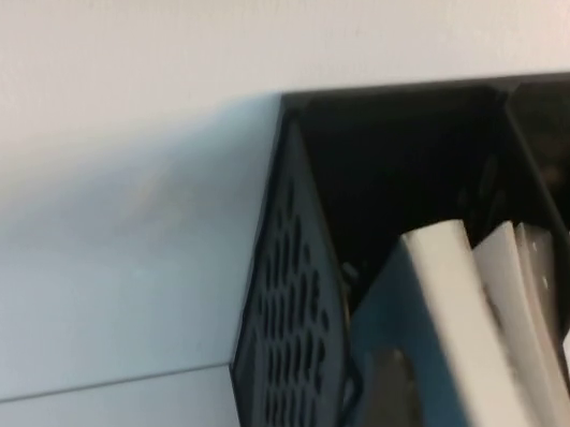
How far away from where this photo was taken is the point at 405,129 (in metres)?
0.302

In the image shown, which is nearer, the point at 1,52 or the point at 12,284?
the point at 1,52

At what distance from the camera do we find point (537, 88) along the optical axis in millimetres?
303

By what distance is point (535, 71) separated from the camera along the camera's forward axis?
29.6 centimetres

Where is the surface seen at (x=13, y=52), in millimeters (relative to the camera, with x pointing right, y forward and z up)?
(-91, 221, 54)

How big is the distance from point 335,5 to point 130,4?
2.84 inches

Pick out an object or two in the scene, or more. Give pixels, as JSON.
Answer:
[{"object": "stand", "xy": [290, 314]}]

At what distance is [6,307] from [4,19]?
7.65 inches

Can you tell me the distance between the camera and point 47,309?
14.53 inches

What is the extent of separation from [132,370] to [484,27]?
0.340m

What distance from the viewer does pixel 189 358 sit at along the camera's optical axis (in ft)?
1.566

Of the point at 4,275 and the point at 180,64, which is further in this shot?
the point at 4,275

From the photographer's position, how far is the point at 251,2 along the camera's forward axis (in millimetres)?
227

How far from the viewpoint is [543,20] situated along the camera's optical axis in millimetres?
270

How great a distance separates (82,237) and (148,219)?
33mm

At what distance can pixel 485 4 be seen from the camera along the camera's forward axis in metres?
0.255

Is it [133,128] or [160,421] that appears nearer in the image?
[133,128]

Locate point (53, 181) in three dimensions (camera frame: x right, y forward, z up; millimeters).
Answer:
(-99, 280, 13)
